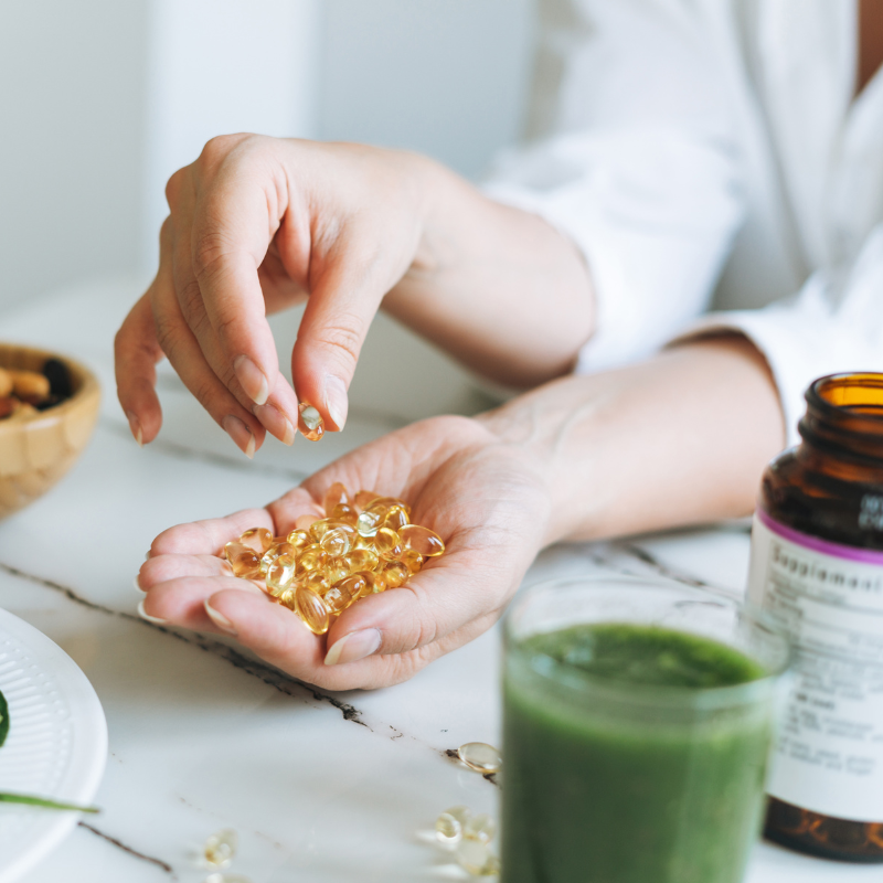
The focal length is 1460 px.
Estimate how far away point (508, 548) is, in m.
0.496
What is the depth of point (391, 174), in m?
0.573
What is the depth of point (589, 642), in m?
0.390
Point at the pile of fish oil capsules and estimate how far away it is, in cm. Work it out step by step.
Location: (337, 555)
Opposite edges: (237, 575), (436, 533)
Size in pixels = √((436 − 237)² + (575 − 533)²) = 203 px
Real size ≈ 6.9 cm
Distance = focal length × real size ÷ size in pixels = 1460 × 6.9 ÷ 203 = 49.6 cm
